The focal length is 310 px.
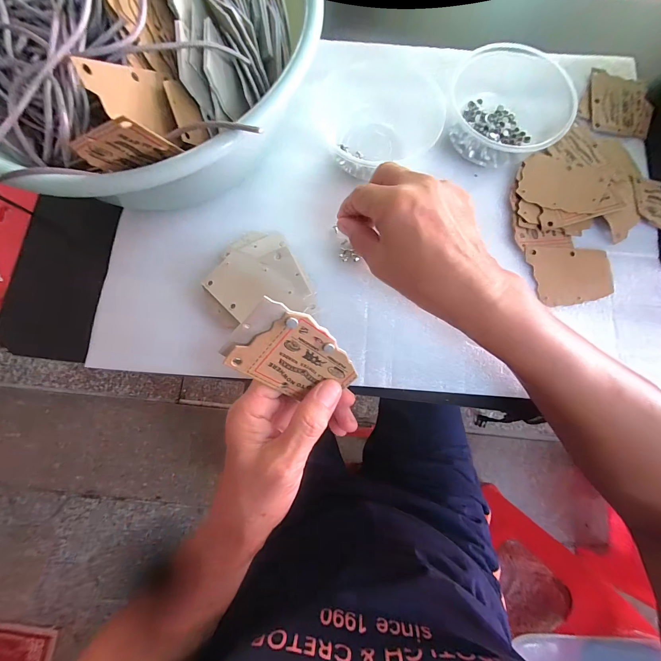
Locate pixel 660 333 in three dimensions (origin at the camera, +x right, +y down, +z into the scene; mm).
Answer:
(298, 2, 276)

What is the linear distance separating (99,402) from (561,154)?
1285 millimetres

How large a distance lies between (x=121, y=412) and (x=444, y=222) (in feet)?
3.815

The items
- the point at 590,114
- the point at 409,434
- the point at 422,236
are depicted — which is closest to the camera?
the point at 422,236

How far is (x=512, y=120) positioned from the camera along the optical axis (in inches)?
12.40

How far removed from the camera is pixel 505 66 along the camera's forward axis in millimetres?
297

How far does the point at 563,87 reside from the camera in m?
0.278

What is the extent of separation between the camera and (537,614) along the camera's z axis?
0.885m

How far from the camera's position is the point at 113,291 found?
0.919ft

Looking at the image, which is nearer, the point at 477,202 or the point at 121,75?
the point at 121,75

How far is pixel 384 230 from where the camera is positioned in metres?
0.204

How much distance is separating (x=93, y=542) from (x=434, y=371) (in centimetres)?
120.3

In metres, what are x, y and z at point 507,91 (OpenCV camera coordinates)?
(0.178, -0.241, 0.308)

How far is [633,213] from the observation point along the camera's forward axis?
0.289m

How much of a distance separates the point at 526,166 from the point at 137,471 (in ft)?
3.981

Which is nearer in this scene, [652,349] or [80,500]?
[652,349]

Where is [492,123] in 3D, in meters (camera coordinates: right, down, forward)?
(0.165, -0.211, 0.312)

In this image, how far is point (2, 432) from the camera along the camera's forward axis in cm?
100.3

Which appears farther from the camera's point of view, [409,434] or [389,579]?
[409,434]

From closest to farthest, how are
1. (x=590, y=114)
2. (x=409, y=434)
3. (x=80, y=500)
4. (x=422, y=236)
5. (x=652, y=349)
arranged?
(x=422, y=236)
(x=652, y=349)
(x=590, y=114)
(x=409, y=434)
(x=80, y=500)

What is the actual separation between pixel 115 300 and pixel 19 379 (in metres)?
1.139

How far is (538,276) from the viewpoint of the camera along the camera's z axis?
28.3 cm

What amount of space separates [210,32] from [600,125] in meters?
0.381
